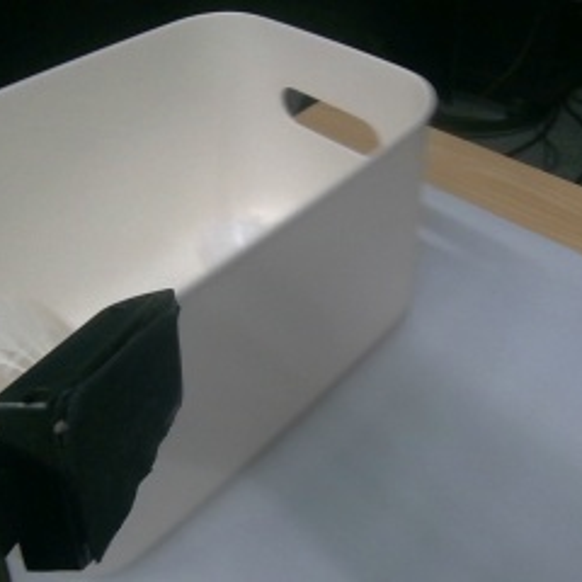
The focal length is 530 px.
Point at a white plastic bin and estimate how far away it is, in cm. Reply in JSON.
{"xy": [127, 178], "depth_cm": 33.5}
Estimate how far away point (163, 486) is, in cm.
22.3
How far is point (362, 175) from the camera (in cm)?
20.8
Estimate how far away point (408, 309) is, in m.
0.34
